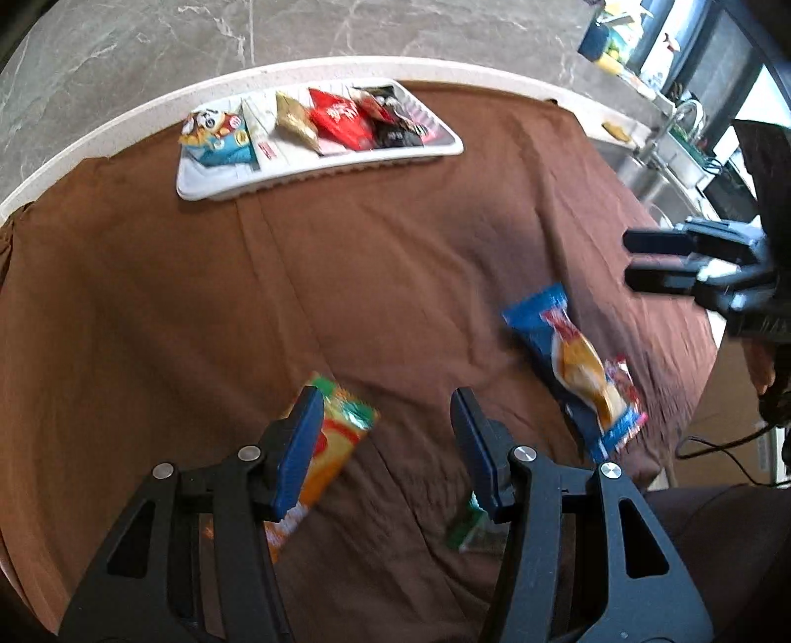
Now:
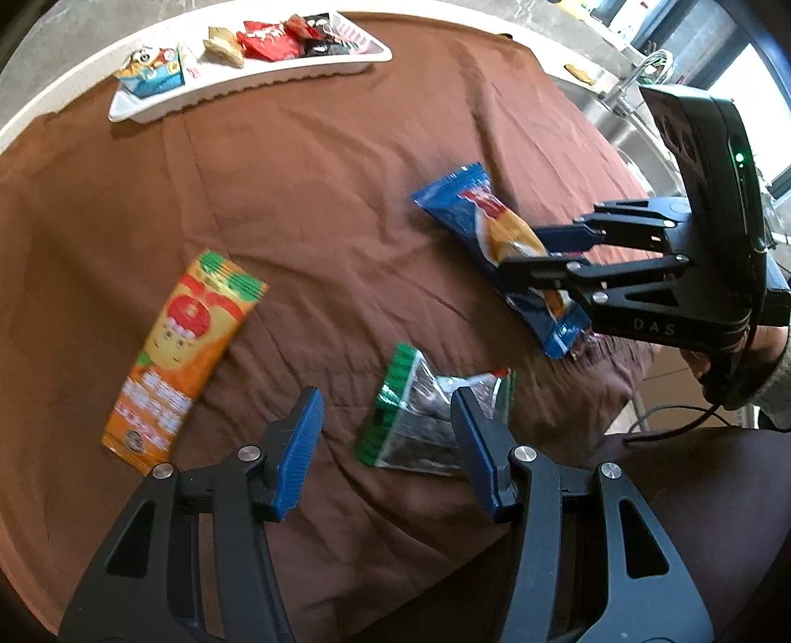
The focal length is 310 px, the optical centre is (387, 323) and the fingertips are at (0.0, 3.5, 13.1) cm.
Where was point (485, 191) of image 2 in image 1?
[562, 313]
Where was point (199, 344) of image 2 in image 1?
[317, 462]
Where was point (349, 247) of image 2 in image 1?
[443, 370]
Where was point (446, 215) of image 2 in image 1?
[528, 336]
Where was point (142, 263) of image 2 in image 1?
[240, 373]
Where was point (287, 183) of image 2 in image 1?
[381, 299]
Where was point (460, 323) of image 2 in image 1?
[531, 436]
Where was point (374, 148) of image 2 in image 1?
[457, 260]
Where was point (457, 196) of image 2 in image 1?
[539, 317]
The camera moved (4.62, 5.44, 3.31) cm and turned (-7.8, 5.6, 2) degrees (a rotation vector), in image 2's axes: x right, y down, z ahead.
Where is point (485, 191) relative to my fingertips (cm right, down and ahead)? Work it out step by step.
In image 1: (562, 313)
Lens distortion: too large to triangulate
Depth ≈ 20.3 cm
Right of the camera ≈ 7.1 cm
Down from the camera ≈ -9.6 cm
Offset = (right, down, depth) - fingertips = (7.1, -9.6, 20.3) - (0.0, 3.5, 13.1) = (7.1, -13.1, 7.2) cm
Would closing now pinch that exact spot? no
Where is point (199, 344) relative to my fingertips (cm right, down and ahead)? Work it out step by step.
In image 1: (317, 462)
Lens distortion: too large to triangulate
Depth ≈ 14.9 cm
Right of the camera ≈ -10.4 cm
Down from the camera ≈ 1.2 cm
Offset = (right, down, depth) - fingertips = (-10.4, 1.2, 14.9) - (0.0, 3.5, 13.1) = (-10.4, -2.3, 1.8) cm
Would closing now pinch that exact spot? no
